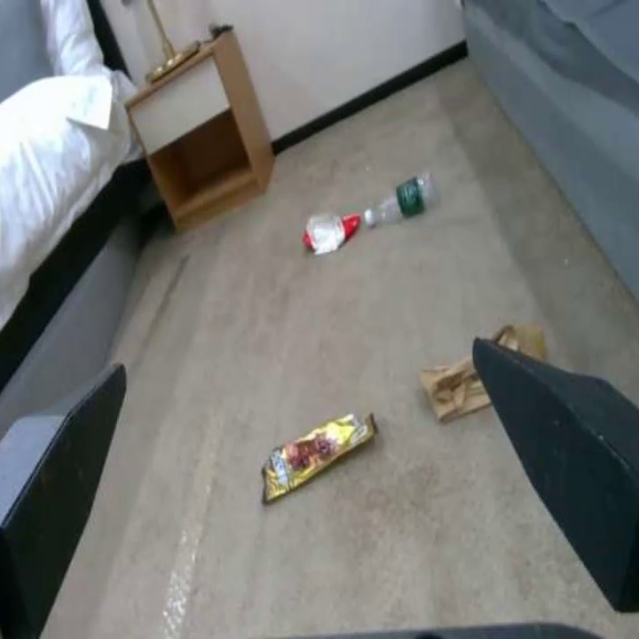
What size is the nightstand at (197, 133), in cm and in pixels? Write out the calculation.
Actual span ≈ 47.8 cm
Edges: (146, 154), (258, 109)
Span in the image = √((258 − 146)² + (154 − 109)²) = 121 px
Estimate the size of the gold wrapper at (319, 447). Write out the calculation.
Actual span ≈ 20.1 cm
Edges: (264, 481), (373, 416)
Span in the image = √((373 − 264)² + (481 − 416)²) = 127 px
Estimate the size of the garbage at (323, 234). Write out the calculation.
Actual span ≈ 13.3 cm
Edges: (303, 234), (352, 234)
Span in the image = 352 − 303 = 49 px
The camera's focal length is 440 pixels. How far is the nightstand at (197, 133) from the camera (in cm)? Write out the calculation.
Distance = focal length × actual span / span in the image = 440 × 47.8 / 121 = 173.8 cm
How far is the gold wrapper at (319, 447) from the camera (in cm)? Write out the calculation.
Distance = focal length × actual span / span in the image = 440 × 20.1 / 127 = 69.6 cm
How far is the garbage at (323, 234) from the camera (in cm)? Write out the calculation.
Distance = focal length × actual span / span in the image = 440 × 13.3 / 49 = 119.4 cm
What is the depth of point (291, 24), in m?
1.740
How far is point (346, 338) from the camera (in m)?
0.913
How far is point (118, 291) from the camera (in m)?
1.546
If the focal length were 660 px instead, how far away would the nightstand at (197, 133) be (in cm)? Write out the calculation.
Distance = focal length × actual span / span in the image = 660 × 47.8 / 121 = 260.7 cm
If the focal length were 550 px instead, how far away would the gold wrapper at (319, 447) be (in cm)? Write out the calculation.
Distance = focal length × actual span / span in the image = 550 × 20.1 / 127 = 87.0 cm
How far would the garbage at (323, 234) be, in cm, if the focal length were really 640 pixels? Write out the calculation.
Distance = focal length × actual span / span in the image = 640 × 13.3 / 49 = 173.7 cm
